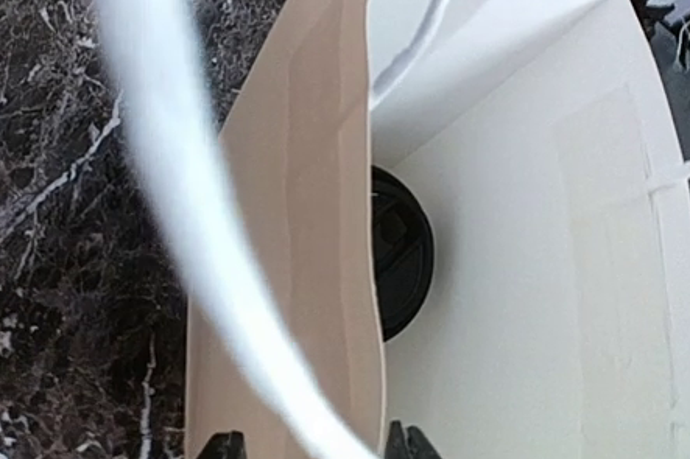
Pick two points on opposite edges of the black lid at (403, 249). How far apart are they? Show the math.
True size ≈ 7.1 cm
Edges: (403, 184), (403, 329)
Size in the image = 329 - 184 = 145 px
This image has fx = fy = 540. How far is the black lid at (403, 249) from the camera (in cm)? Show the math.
Depth = focal length · true size / size in the image = 540 · 7.1 / 145 = 26.4 cm
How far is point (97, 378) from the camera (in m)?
0.303
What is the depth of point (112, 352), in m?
0.312
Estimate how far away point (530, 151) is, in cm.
22.2
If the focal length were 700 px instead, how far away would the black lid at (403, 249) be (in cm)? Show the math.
Depth = focal length · true size / size in the image = 700 · 7.1 / 145 = 34.3 cm
